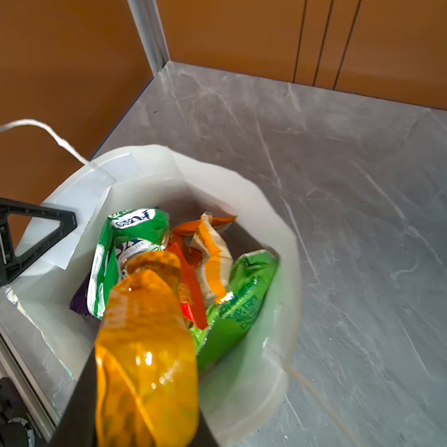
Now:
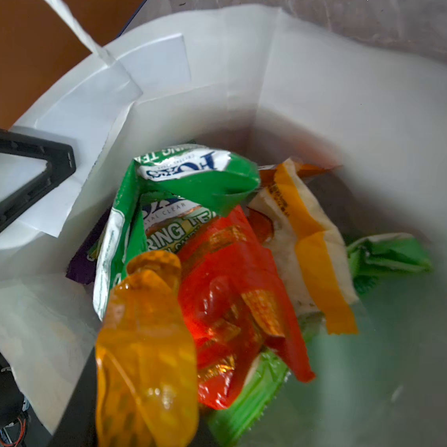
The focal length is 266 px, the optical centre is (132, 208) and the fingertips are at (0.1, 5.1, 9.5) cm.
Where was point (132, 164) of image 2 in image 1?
[107, 219]
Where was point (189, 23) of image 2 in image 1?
[131, 149]
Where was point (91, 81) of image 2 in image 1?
[85, 176]
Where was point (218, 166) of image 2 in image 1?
[151, 217]
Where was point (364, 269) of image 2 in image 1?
[248, 273]
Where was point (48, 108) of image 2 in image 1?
[61, 192]
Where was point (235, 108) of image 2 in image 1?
[176, 185]
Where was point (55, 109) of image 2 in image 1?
[65, 192]
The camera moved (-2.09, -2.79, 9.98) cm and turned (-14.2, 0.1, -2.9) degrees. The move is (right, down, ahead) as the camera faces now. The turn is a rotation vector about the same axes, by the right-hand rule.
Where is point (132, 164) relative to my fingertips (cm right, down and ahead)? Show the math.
Same point in image 1: (107, 219)
Lens distortion: small
Corrected for the turn = (107, 219) rotated by (14.2, -0.1, 2.9) degrees = (107, 151)
Disparity in x = 107 - 132 = -25 px
Pixels from centre = 107 - 132 = -25 px
Depth = (focal length × move right - pixels from centre × move ahead) / disparity = (266 × (-2.09) - (-25) × 9.98) / (-25) = (-555.94 - (-249.5)) / (-25) = -306.44 / (-25) = 12.3 cm
Right of the camera = (x - centre x) × depth / focal length = (132 - 132) × 12.3 / 266 = 0.0 cm
Down from the camera = (y - centre y) × depth / focal length = (164 - 208) × 12.3 / 266 = -2.0 cm
Offset = (right, down, depth) - fingertips = (0.0, -2.0, 12.3) - (0.1, 5.1, 9.5) = (-0.1, -7.1, 2.8) cm
Between the fingers? no
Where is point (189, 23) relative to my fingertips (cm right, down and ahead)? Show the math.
Same point in image 1: (131, 149)
Lens distortion: small, but non-square pixels can throw off triangulation
Depth ≈ 11.0 cm
Right of the camera ≈ 2.3 cm
Down from the camera ≈ -7.1 cm
Offset = (right, down, depth) - fingertips = (2.3, -7.1, 11.0) - (0.1, 5.1, 9.5) = (2.2, -12.2, 1.5) cm
Between the fingers? no
